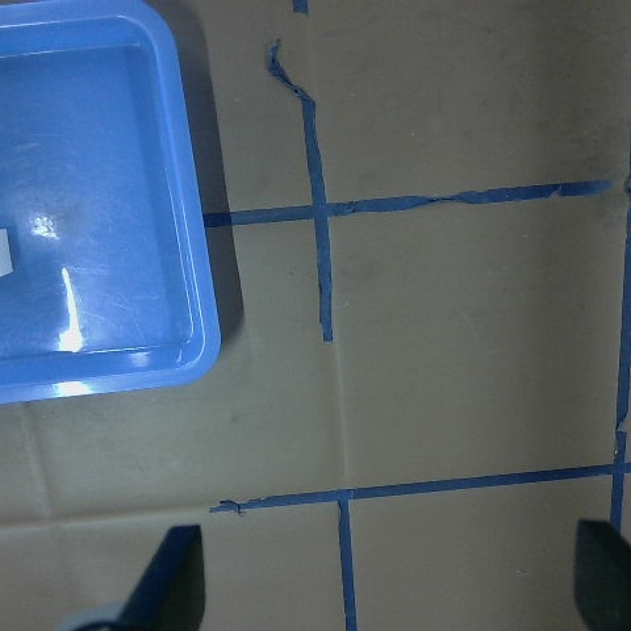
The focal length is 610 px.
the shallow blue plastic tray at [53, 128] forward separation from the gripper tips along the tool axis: 288 mm.
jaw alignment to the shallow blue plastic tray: Left: 215 mm / up: 159 mm.
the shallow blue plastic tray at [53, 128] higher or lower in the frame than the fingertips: Higher.
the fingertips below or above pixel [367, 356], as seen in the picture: Below.
